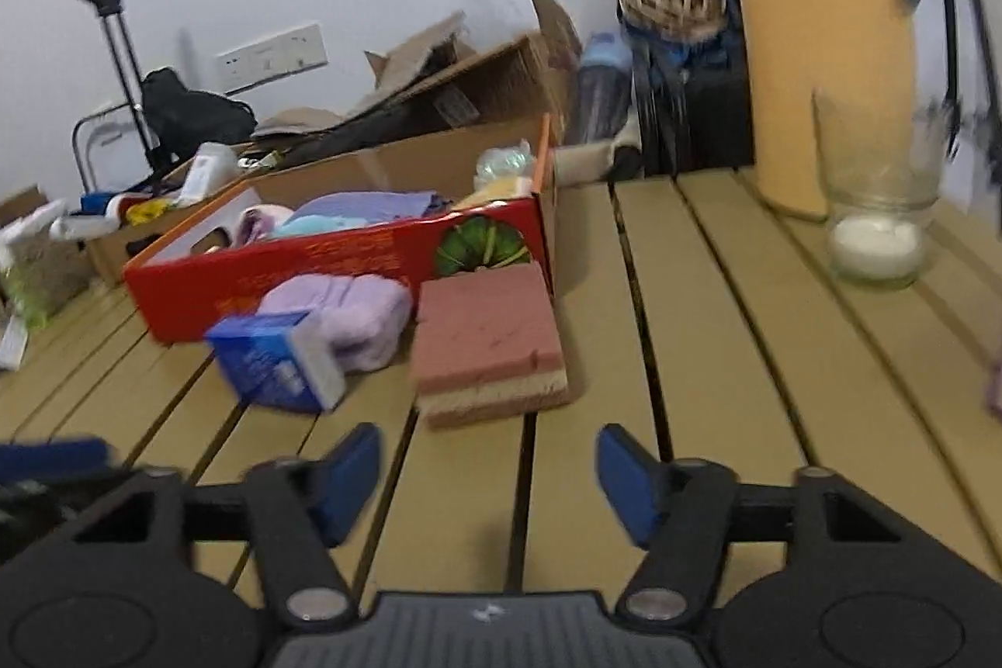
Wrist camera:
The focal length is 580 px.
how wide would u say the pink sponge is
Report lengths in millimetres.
69 mm
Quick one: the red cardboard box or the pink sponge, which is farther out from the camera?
the red cardboard box
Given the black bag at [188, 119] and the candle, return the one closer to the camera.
the candle
